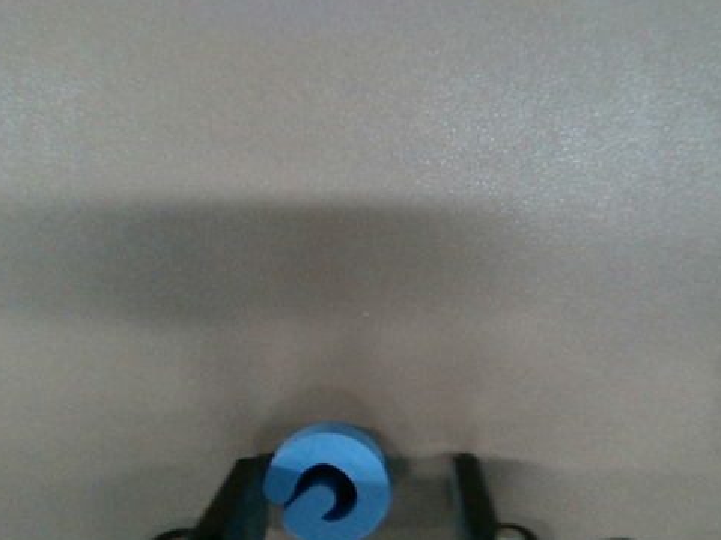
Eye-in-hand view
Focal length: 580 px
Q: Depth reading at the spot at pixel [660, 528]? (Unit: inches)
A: ~5.7 inches
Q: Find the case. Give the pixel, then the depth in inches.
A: case not found
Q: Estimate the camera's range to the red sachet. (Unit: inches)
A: no red sachet in view
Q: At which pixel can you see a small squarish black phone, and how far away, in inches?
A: no small squarish black phone visible
